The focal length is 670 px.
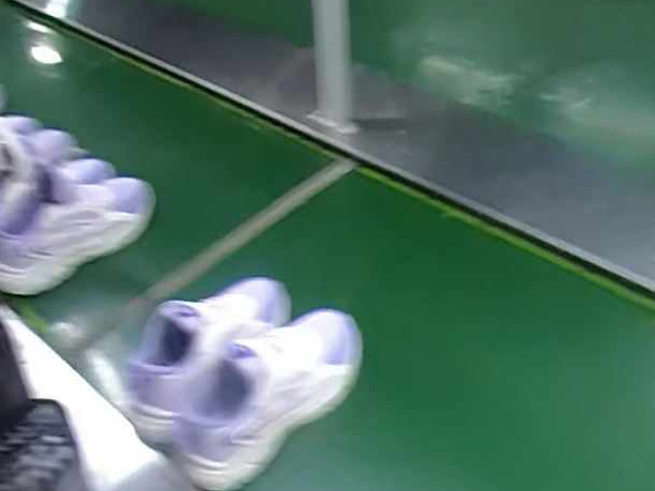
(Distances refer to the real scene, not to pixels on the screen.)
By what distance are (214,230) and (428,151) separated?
0.38 meters

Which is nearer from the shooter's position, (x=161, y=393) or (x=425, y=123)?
(x=161, y=393)

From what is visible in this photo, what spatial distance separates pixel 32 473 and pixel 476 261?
639 millimetres

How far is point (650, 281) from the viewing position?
878 mm

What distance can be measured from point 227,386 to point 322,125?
0.62 m

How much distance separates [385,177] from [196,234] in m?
0.33

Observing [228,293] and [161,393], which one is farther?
[228,293]

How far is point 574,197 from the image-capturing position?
3.228ft

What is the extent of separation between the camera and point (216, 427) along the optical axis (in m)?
0.67

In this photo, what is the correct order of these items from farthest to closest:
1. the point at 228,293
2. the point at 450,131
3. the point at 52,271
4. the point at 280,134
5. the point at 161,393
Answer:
the point at 280,134
the point at 450,131
the point at 52,271
the point at 228,293
the point at 161,393

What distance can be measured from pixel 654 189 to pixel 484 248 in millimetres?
253

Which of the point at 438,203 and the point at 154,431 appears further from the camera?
the point at 438,203

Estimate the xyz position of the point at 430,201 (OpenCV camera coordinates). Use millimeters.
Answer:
(161, -68, 1043)

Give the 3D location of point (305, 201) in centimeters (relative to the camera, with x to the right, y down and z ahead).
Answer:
(-3.5, -7.0, 106.6)

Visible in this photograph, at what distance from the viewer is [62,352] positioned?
84.3 centimetres

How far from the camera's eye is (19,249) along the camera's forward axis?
0.92 metres

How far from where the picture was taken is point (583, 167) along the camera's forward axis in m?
1.00

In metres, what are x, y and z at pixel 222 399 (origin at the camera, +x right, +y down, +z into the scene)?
(-0.115, 0.168, 0.719)

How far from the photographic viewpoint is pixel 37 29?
1871 millimetres

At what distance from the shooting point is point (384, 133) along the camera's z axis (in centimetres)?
115.5

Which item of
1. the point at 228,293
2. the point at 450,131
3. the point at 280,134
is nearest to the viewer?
the point at 228,293

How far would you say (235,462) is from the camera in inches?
27.23

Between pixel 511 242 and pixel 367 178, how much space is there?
0.819 ft
